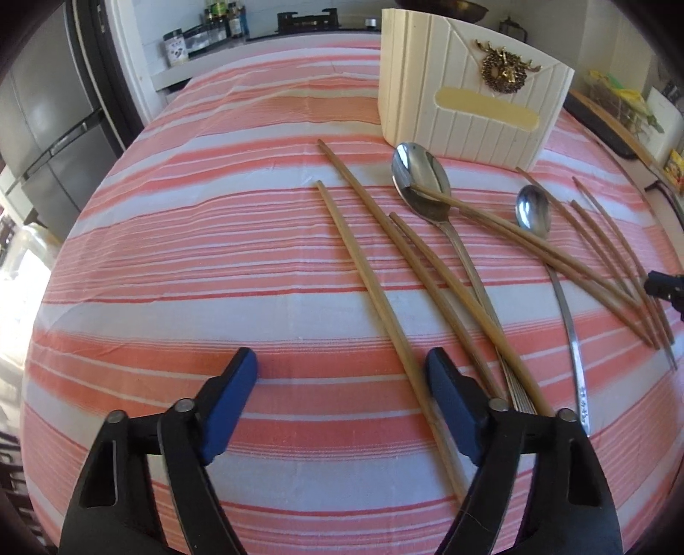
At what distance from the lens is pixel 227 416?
7.8 cm

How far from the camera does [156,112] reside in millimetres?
469

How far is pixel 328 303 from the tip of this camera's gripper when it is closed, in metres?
0.025

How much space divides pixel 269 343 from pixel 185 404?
0.058 m

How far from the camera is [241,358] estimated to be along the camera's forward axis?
10.1 cm

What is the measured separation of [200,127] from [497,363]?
1.209 feet

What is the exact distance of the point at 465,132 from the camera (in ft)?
0.571

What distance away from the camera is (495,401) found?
69mm

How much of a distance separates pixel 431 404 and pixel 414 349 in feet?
0.094

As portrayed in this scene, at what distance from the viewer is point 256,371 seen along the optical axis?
112 mm

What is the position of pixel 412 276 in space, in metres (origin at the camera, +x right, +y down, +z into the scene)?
(0.040, -0.004, 0.141)

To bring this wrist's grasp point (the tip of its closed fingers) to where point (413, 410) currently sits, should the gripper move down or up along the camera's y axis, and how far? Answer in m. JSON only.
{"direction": "down", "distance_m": 0.023}

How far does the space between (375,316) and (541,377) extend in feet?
0.336

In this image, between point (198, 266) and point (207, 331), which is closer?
point (207, 331)

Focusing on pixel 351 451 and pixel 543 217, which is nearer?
pixel 351 451

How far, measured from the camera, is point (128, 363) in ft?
0.376

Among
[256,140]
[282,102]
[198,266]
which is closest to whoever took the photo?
[198,266]

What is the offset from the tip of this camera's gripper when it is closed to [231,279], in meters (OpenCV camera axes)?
(-0.062, -0.036, 0.012)

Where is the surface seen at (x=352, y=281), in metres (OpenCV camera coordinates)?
(0.007, 0.000, 0.140)

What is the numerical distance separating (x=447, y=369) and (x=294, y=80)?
0.427 metres

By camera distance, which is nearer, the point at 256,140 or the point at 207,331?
the point at 207,331

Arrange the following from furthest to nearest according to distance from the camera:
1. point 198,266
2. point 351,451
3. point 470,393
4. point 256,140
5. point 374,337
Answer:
point 256,140, point 198,266, point 374,337, point 351,451, point 470,393

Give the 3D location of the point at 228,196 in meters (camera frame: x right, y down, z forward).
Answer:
(-0.083, -0.064, 0.178)

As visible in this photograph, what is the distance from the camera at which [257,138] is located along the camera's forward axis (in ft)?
0.716

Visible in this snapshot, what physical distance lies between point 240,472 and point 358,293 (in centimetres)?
10.7

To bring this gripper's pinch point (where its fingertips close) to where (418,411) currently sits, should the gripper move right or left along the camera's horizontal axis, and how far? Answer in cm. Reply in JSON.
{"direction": "right", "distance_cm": 3.6}

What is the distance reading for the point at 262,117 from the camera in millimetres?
244
